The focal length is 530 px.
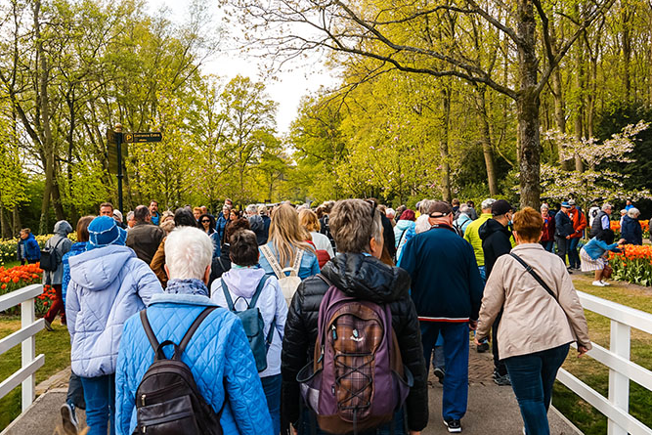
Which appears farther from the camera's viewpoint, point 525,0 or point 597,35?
point 597,35

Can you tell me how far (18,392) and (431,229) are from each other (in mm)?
5609

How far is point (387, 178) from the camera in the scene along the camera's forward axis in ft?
94.0

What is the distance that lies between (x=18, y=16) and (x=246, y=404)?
30.0 meters

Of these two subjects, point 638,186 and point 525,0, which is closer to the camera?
point 525,0

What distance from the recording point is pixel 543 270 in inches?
161

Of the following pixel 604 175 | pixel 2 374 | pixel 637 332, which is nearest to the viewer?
pixel 2 374

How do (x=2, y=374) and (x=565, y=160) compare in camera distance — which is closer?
(x=2, y=374)

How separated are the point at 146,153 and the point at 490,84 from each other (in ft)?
53.2

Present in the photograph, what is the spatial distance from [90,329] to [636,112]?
31851 millimetres

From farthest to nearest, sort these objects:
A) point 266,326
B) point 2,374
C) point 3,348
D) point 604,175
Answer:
point 604,175 → point 2,374 → point 3,348 → point 266,326

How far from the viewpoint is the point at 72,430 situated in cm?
431

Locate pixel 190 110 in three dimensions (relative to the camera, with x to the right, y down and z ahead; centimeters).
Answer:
(-818, -640, 3097)

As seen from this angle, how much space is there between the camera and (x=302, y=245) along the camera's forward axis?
4.76m

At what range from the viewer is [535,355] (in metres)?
4.02

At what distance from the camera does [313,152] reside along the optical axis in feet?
149

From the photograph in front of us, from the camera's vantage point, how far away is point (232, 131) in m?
32.4

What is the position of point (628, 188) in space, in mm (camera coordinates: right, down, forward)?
(16080, -1582, 29487)

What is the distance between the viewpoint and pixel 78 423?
16.0 feet

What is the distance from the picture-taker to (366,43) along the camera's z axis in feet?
44.5

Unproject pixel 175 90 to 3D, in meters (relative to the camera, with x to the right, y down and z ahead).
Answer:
(-9.55, -8.04, 32.57)

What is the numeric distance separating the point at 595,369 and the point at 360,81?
6.80m

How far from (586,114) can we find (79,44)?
1206 inches
